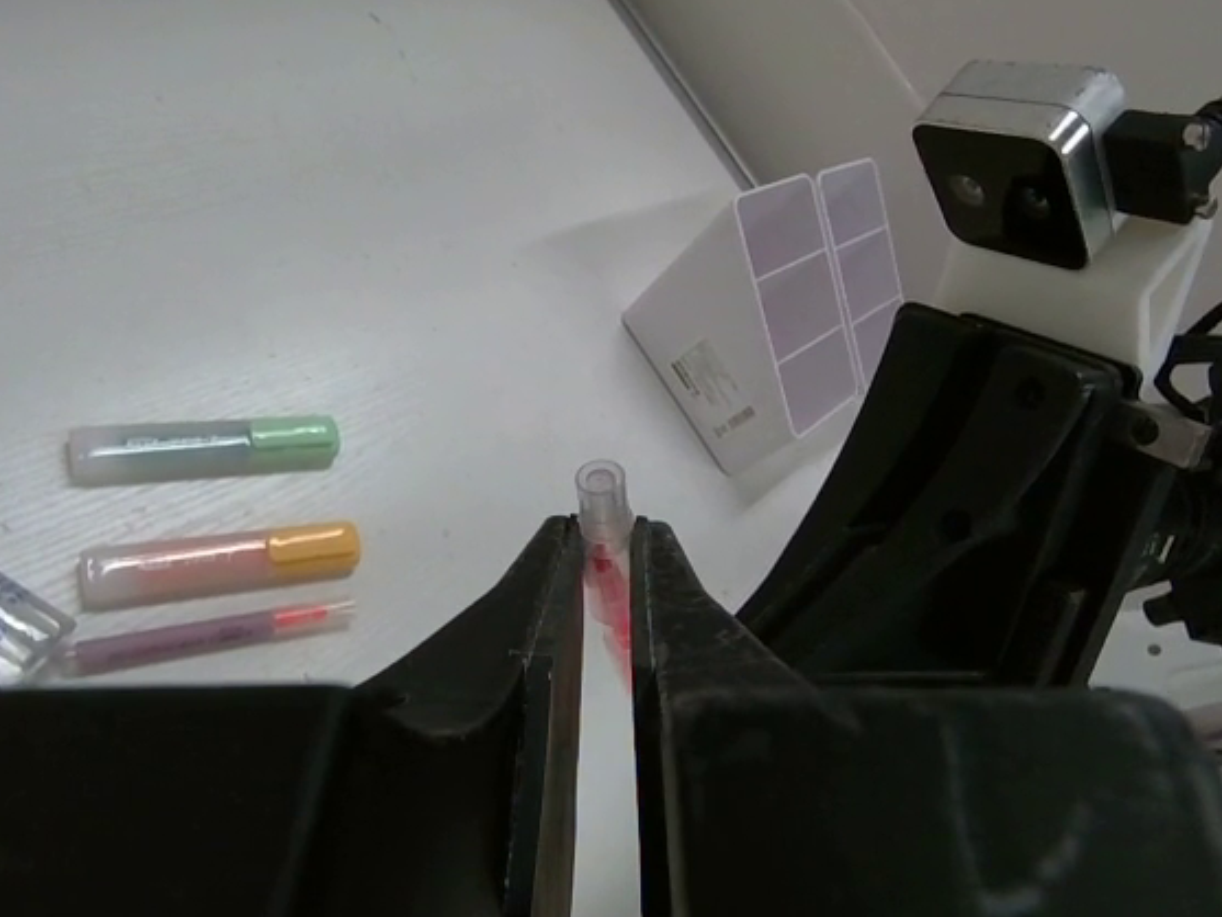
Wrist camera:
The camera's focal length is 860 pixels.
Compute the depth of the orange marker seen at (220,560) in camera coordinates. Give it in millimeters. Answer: about 379 mm
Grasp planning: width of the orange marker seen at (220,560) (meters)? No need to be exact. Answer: about 0.03 m
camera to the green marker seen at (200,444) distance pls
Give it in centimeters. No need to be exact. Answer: about 40 cm
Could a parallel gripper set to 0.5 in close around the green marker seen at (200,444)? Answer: no
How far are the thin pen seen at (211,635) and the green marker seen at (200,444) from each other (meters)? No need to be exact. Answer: about 0.09 m
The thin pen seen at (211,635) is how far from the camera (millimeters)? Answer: about 370 mm
